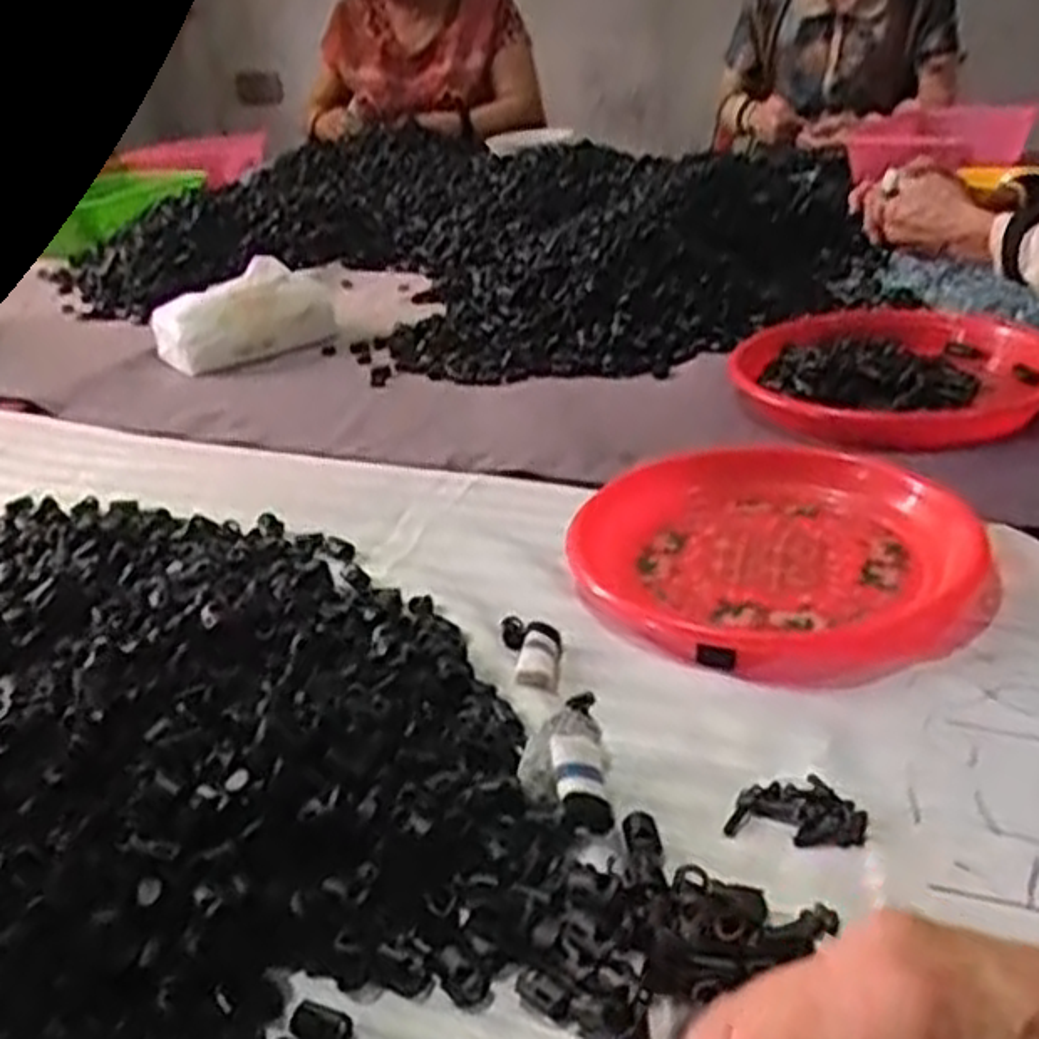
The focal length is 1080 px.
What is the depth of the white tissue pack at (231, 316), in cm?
105.0
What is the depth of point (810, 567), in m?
0.59
